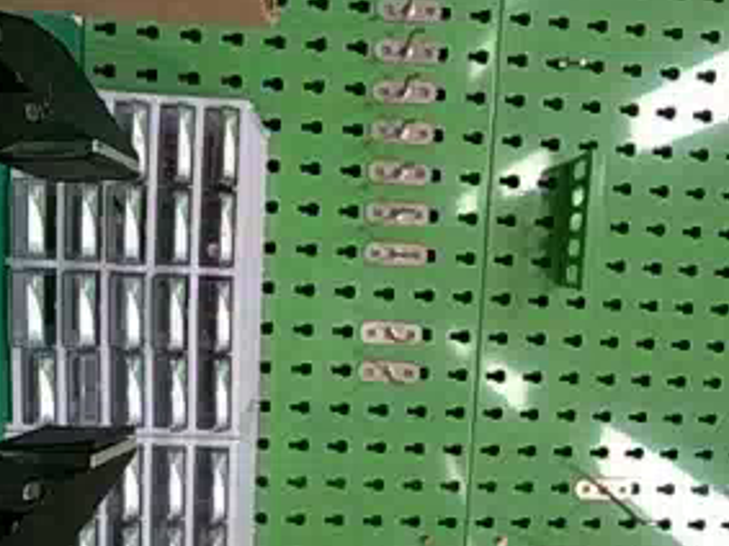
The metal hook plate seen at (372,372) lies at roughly 84.4 centimeters from the camera.
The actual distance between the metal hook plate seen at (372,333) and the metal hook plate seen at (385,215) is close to 17.8 centimeters.
